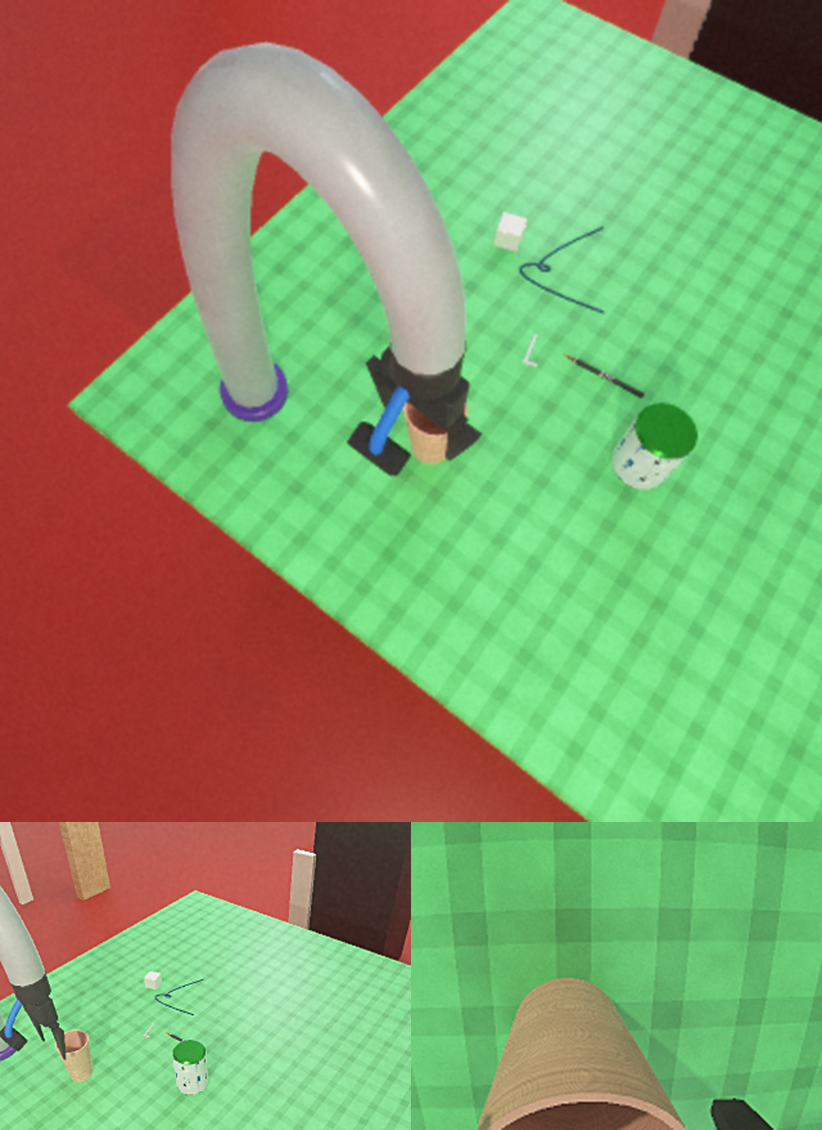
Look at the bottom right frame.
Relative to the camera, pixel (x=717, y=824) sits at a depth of 206 mm.
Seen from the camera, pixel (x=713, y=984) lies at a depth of 238 mm.
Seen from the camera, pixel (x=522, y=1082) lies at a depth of 134 mm.
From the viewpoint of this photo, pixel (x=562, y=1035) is 158 mm away.
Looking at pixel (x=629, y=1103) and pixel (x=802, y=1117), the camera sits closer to pixel (x=629, y=1103).
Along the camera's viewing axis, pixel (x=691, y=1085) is 262 mm out.
